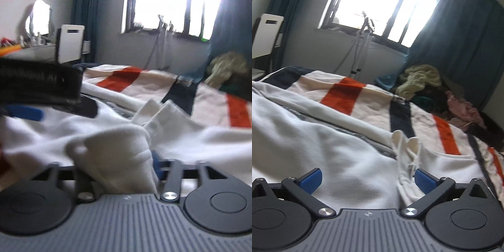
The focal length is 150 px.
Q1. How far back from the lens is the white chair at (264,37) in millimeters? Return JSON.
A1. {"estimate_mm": 682}

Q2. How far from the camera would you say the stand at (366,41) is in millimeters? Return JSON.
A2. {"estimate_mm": 1342}

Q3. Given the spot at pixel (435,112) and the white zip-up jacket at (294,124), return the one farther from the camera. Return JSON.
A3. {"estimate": "spot at pixel (435,112)"}

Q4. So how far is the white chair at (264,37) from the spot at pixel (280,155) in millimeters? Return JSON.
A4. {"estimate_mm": 1148}

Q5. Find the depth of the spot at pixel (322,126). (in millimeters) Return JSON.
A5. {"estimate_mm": 232}

